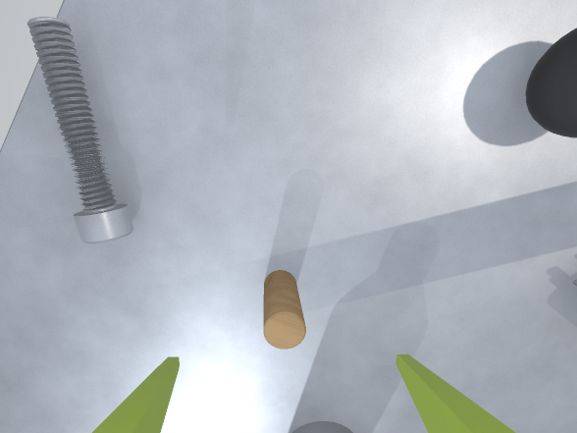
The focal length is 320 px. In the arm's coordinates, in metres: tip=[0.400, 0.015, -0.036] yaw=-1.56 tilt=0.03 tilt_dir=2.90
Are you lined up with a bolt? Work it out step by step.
Bolt: pixel (78, 132)
Spot straight below the gripper: (284, 325)
Offset right in the picture ~ -0.113 m
Offset up in the picture ~ 0.101 m
Picture right, in the arm's axes = (cos(yaw), sin(yaw)) = (cos(-1.56), sin(-1.56)) = (0.011, -1.000)
Picture up, in the arm's axes = (-sin(yaw), cos(yaw)) = (1.000, 0.011)
Move = offset right * picture right + offset up * picture up = -0.113 * (0.011, -1.000) + 0.101 * (1.000, 0.011) = (0.100, 0.114) m
New position = tip + move = (0.400, 0.015) + (0.100, 0.114) = (0.500, 0.129) m
Length of the move = sqrt(0.100**2 + 0.114**2) = 0.152 m
Lined up (within 0.02 m)? 0.152 >= 0.02, so no
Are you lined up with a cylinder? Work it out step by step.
Cylinder: pixel (283, 311)
Spot straight below the gripper: (284, 325)
Offset right in the picture ~ -0.001 m
Offset up in the picture ~ 0.008 m
Picture right, in the arm's axes = (cos(yaw), sin(yaw)) = (cos(-1.56), sin(-1.56)) = (0.011, -1.000)
Picture up, in the arm's axes = (-sin(yaw), cos(yaw)) = (1.000, 0.011)
Move = offset right * picture right + offset up * picture up = -0.001 * (0.011, -1.000) + 0.008 * (1.000, 0.011) = (0.008, 0.001) m
New position = tip + move = (0.400, 0.015) + (0.008, 0.001) = (0.408, 0.016) m
Length of the move = sqrt(0.008**2 + 0.001**2) = 0.008 m
Lined up (within 0.02 m)? 0.008 < 0.02, so yes
